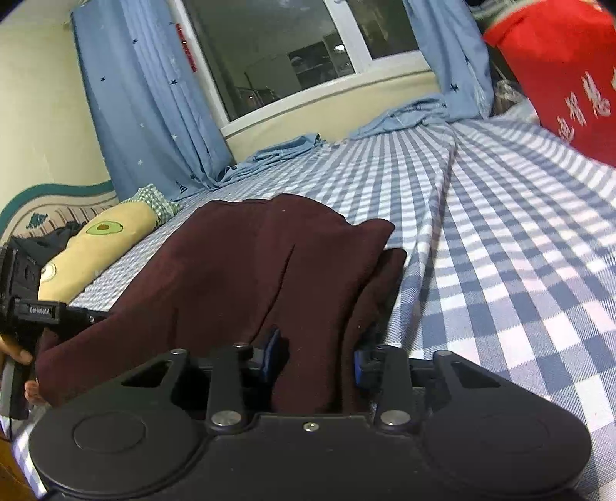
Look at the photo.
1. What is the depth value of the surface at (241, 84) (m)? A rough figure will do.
Approximately 1.36 m.
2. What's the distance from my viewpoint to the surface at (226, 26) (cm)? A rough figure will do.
Approximately 118 cm.
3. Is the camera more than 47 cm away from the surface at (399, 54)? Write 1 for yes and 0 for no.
1
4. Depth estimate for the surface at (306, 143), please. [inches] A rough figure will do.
Approximately 52 in.
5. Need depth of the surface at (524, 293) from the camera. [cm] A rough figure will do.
Approximately 15 cm.
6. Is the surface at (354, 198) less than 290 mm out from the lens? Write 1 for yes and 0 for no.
0
